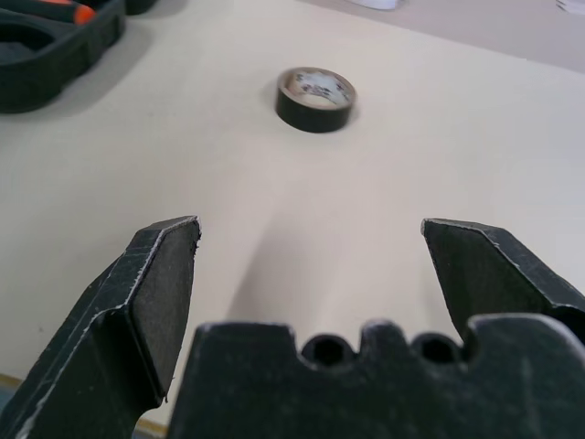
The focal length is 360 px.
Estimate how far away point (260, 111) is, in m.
0.218
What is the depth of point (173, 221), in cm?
9.2
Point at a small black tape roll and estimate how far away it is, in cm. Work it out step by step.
Pixel: (315, 101)
Edge pixels: (277, 98), (354, 102)
Size in the image = sqrt((354 - 277)^2 + (102 - 98)^2) = 77 px
Physical size: about 4.7 cm
Depth = focal length * physical size / size in the image = 360 * 4.7 / 77 = 22.0 cm
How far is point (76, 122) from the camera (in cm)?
18.8
